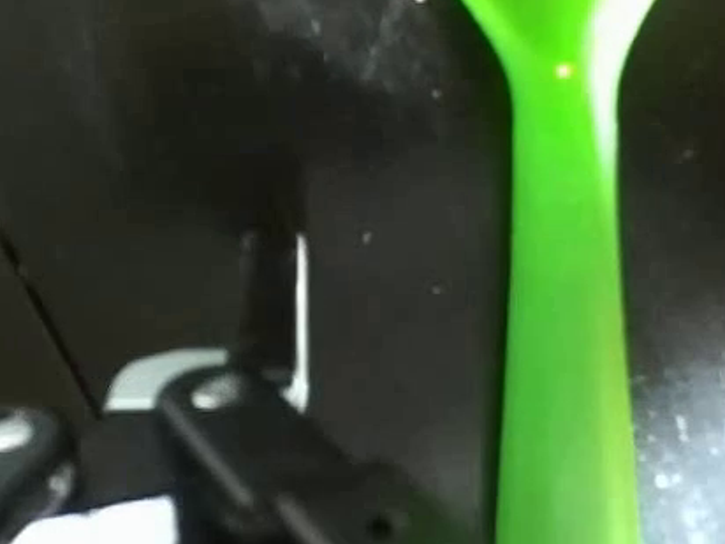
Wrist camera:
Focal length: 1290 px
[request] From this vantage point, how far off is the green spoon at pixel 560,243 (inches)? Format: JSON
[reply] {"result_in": 6.4}
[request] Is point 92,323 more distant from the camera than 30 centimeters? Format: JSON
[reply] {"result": false}
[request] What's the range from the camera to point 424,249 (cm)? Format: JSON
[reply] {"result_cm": 17.3}
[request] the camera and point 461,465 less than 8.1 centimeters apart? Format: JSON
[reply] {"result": false}
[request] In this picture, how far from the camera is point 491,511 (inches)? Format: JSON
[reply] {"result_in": 7.5}
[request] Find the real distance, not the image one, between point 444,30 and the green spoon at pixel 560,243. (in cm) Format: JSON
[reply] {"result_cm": 3.0}
